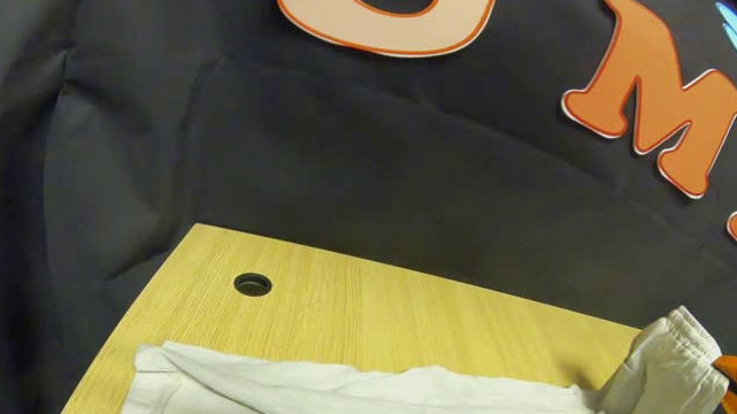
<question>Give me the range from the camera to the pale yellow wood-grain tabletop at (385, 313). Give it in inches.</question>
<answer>21.2 in.</answer>
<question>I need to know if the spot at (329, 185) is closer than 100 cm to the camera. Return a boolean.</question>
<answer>True</answer>
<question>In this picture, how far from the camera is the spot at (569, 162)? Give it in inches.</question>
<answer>20.5 in.</answer>
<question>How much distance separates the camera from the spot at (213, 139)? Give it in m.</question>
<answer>0.538 m.</answer>
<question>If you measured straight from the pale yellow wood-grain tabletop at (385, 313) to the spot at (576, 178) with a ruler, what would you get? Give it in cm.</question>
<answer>40.1 cm.</answer>
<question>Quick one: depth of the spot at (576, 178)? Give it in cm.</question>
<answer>53.7 cm.</answer>
